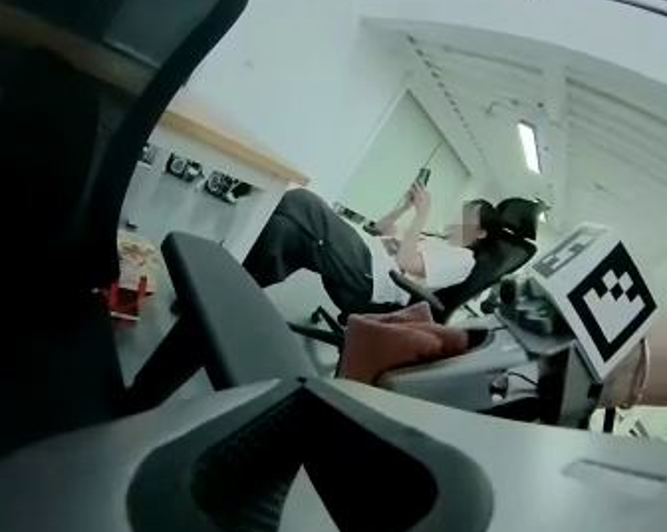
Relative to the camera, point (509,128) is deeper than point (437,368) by 3.33 meters.
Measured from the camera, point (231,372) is 0.19 meters away.
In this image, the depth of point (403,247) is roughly 1.19 meters.
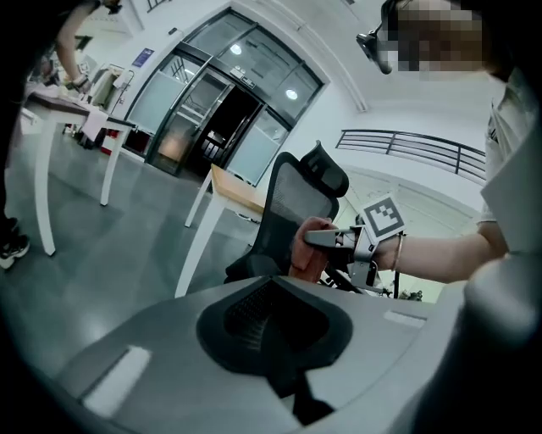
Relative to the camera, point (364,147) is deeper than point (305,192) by 2.02 meters.
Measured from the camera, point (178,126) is 1.95 meters away.
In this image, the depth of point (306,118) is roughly 2.70 meters.
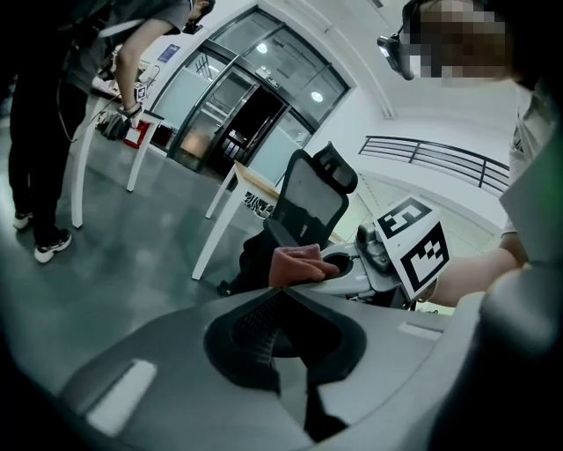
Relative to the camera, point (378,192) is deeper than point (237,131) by 1.11 meters.
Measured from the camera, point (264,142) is 2.75 meters away.
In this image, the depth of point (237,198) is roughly 0.61 meters.
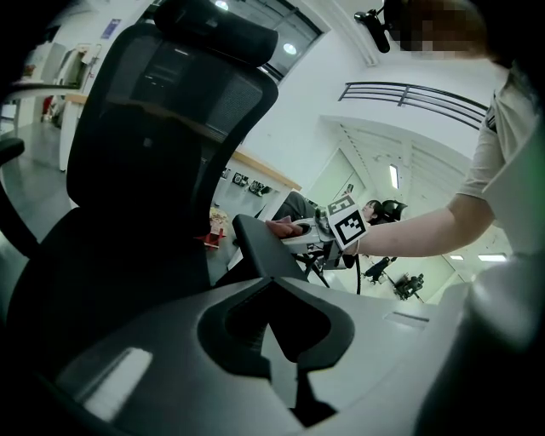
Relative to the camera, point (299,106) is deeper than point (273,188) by 1.70 meters.
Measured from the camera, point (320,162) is 3.30 meters away.
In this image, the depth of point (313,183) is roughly 3.65 meters.
